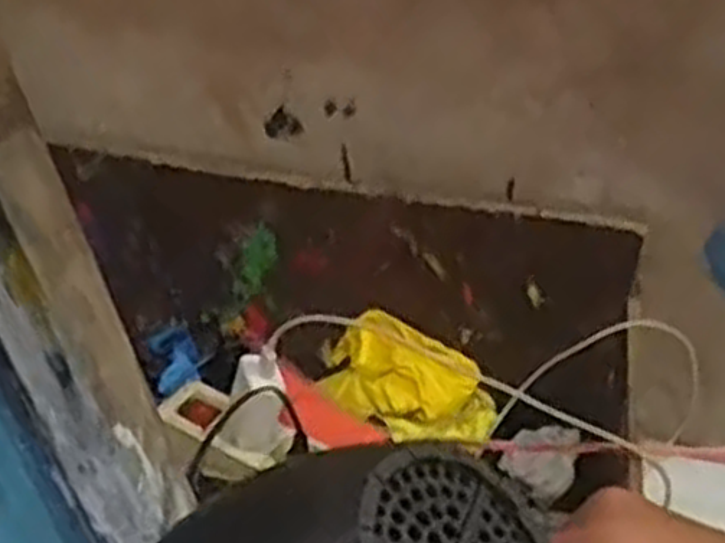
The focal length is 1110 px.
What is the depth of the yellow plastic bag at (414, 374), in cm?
84.4
